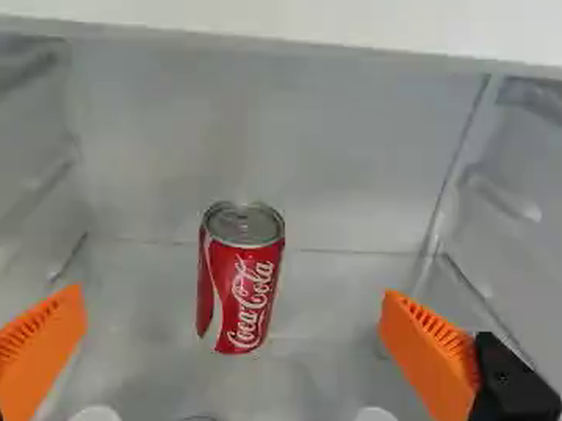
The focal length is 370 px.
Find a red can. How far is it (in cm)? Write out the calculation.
Position in the image: (241, 276)
Edge pixels: (235, 355), (243, 204)
Apparent span = √((243 - 235)² + (355 - 204)²) = 151 px
Physical span ≈ 11.1 cm
Depth = focal length · physical span / apparent span = 370 · 11.1 / 151 = 27.2 cm
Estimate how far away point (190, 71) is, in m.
0.32
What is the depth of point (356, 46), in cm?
6.7
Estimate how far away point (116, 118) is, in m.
0.34
